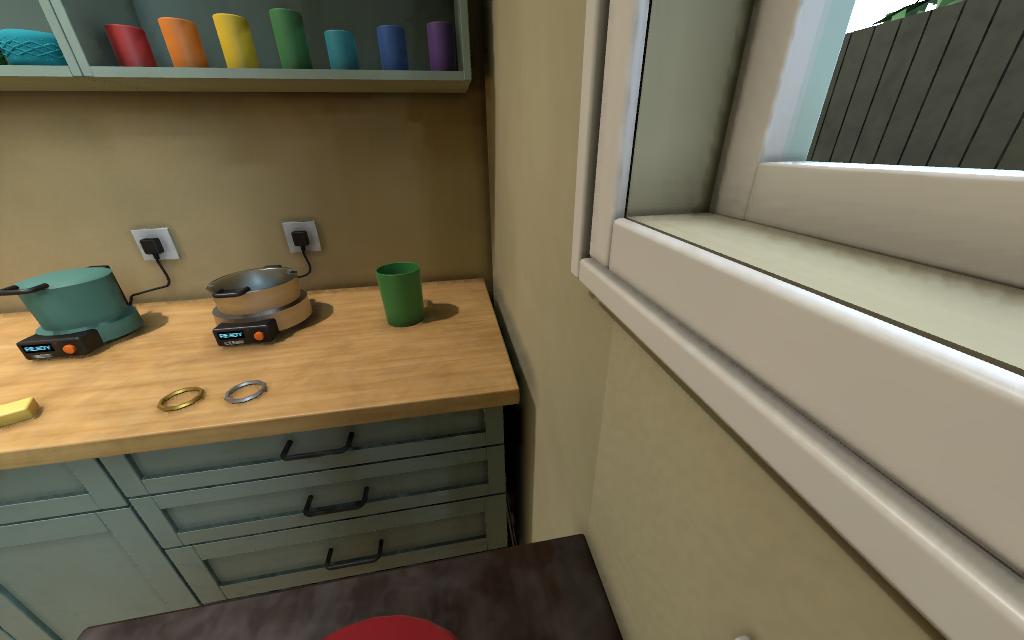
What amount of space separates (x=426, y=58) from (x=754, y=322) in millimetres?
1022

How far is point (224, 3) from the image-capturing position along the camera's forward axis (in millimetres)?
776

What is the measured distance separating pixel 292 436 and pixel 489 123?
83.5 centimetres

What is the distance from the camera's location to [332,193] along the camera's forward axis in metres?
0.977

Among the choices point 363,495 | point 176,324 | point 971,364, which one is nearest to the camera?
point 971,364

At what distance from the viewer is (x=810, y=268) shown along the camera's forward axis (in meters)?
0.150

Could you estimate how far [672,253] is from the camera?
0.630ft

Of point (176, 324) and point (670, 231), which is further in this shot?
point (176, 324)

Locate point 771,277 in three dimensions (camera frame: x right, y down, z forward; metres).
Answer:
(0.102, -0.017, 0.141)

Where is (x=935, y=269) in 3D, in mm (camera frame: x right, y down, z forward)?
(172, -21, 146)

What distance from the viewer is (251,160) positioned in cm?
91.3

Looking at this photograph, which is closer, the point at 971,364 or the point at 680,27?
the point at 971,364

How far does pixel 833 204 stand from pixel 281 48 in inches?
36.86

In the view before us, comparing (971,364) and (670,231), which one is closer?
(971,364)

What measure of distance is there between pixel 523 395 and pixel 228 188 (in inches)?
36.28

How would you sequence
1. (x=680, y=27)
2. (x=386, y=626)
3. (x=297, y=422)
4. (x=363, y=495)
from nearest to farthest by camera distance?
(x=680, y=27) → (x=386, y=626) → (x=297, y=422) → (x=363, y=495)

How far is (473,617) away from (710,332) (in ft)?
1.203

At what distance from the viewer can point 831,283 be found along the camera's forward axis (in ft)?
0.440

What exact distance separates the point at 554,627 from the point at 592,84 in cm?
47.3

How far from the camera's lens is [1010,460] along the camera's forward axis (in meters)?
0.079

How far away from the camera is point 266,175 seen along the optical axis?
3.058 ft

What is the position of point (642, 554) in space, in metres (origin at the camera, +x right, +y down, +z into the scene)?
(0.103, 0.185, 0.284)

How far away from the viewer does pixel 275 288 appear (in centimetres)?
79.4
